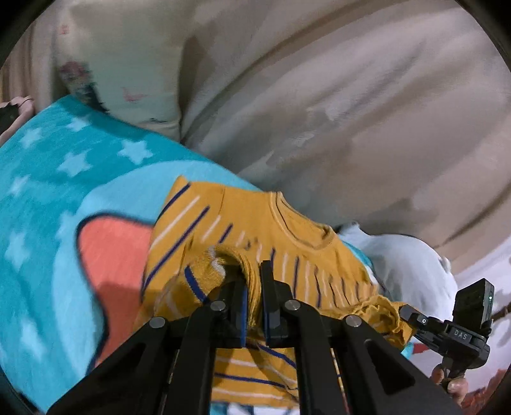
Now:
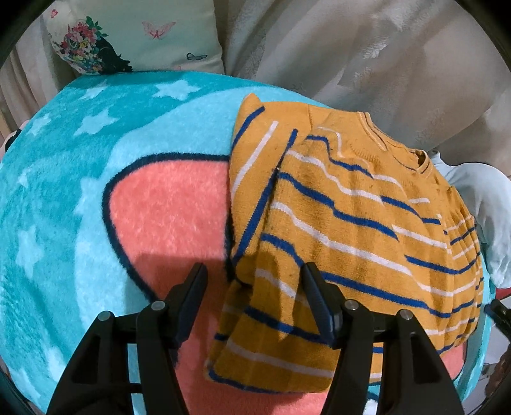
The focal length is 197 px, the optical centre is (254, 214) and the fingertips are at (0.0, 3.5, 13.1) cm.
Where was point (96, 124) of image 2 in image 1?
[76, 166]
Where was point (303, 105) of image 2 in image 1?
[221, 187]
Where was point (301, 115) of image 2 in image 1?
[217, 195]
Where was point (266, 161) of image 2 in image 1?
[177, 230]
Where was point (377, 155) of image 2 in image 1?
[275, 232]
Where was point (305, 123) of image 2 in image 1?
[218, 203]
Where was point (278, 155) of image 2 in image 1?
[187, 227]
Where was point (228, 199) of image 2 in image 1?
[148, 254]
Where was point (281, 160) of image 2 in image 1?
[189, 231]
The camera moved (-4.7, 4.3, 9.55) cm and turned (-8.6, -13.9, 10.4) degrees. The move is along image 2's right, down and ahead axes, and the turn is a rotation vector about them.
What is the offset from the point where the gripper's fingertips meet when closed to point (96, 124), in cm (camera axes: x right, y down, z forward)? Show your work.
Match in image 1: (76, 166)
Lens distortion: too large to triangulate
Estimated depth ≈ 15.4 cm
Right of the camera ≈ -18.3 cm
Down from the camera ≈ -10.4 cm
Offset = (right, down, depth) - fingertips = (-18.3, -10.4, 15.4) - (0.0, 3.5, 13.1) = (-18.3, -13.9, 2.3) cm
Between the fingers? no
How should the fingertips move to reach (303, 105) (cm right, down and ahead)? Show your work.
Match in image 1: (221, 187)
Lens distortion: too large to triangulate
Estimated depth ≈ 19.7 cm
Right of the camera ≈ 5.6 cm
Down from the camera ≈ -12.6 cm
Offset = (right, down, depth) - fingertips = (5.6, -12.6, 19.7) - (0.0, 3.5, 13.1) = (5.6, -16.1, 6.6) cm
Between the fingers? no
